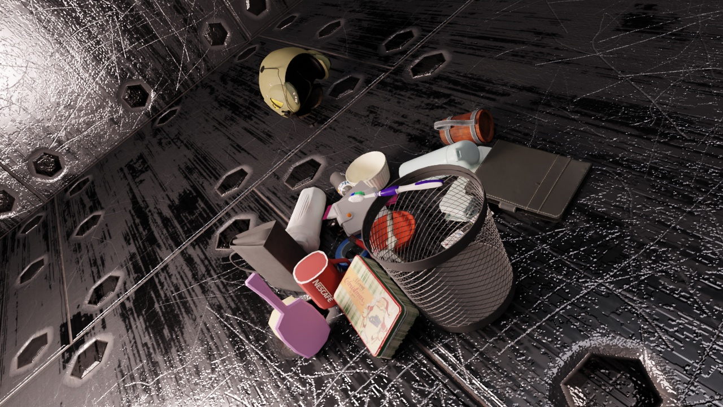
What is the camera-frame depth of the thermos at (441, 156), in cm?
119.0
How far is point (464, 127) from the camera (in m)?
1.220
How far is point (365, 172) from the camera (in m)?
1.315
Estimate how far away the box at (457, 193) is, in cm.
115.0
